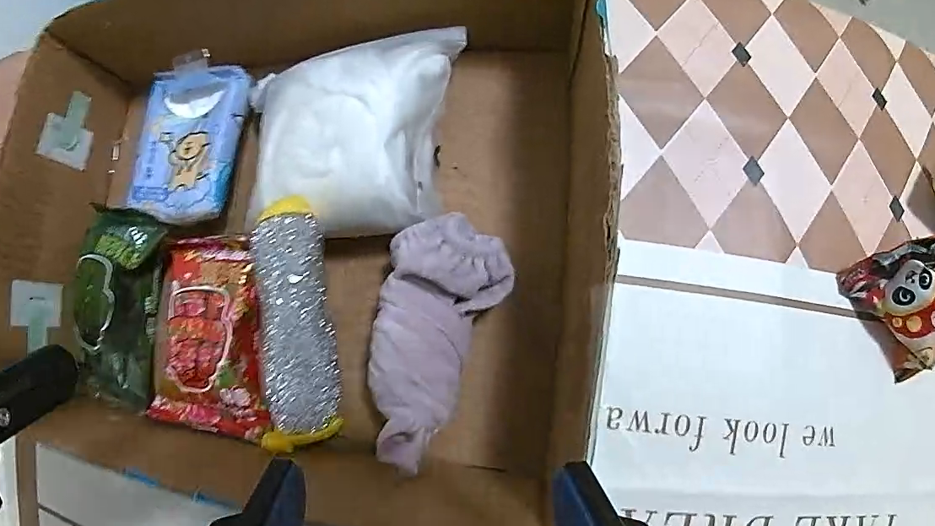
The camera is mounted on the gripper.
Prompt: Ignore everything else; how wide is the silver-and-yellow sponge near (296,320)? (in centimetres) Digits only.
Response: 3.4

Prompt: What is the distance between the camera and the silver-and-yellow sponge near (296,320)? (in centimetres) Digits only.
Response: 23.2

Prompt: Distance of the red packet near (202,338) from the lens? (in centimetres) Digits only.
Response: 26.2

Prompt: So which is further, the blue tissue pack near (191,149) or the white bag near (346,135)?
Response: blue tissue pack

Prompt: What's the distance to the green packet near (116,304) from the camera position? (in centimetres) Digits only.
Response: 26.4

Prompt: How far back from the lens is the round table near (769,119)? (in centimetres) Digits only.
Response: 24.7

